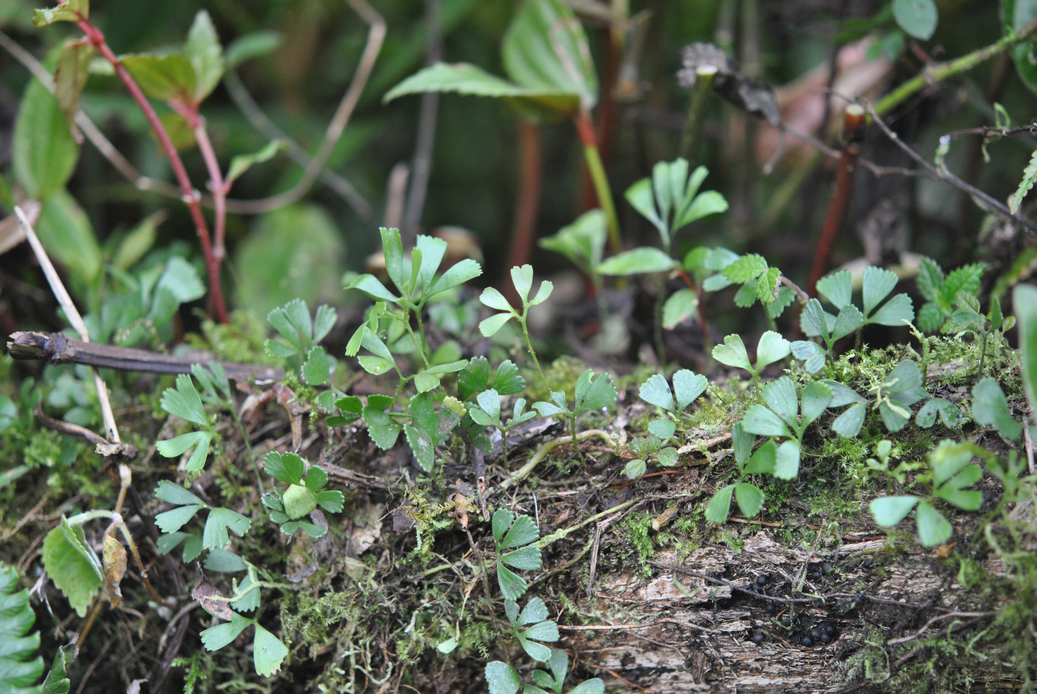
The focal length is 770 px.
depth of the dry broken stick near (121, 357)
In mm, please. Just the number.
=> 223
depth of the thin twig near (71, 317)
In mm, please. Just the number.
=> 226
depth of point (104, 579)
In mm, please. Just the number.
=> 194
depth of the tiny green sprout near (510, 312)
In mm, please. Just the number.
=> 190
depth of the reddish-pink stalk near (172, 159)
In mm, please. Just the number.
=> 254
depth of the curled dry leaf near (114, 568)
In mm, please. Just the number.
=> 193
